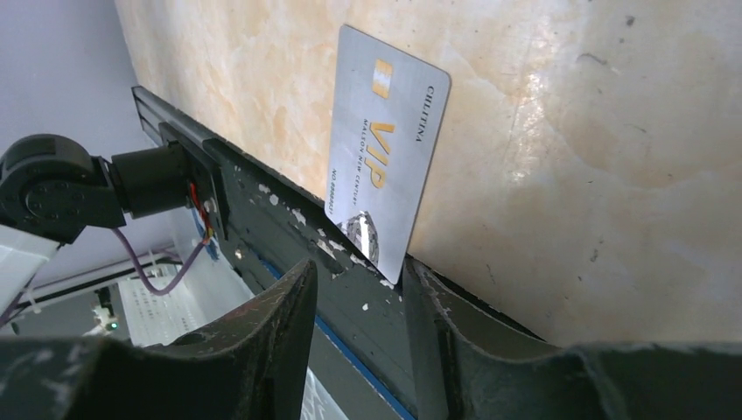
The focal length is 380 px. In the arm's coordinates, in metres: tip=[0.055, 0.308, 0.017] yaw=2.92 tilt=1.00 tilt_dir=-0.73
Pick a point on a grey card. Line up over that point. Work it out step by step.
Grey card: pixel (393, 87)
Spot straight below the gripper: (381, 256)
Gap right in the picture ~ 0.007 m
Gap up in the picture ~ 0.066 m
Picture right, in the arm's axes = (cos(yaw), sin(yaw)) = (cos(2.92), sin(2.92)) = (-0.976, 0.220)
Picture up, in the arm's axes = (-sin(yaw), cos(yaw)) = (-0.220, -0.976)
Move = gap right * picture right + gap up * picture up = 0.007 * (-0.976, 0.220) + 0.066 * (-0.220, -0.976) = (-0.021, -0.063) m
Target = tip + move = (0.055, 0.308) + (-0.021, -0.063) = (0.034, 0.245) m
Distance to move = sqrt((-0.021)**2 + (-0.063)**2) = 0.066 m
Lined up already (within 0.02 m)? 0.066 >= 0.02, so no
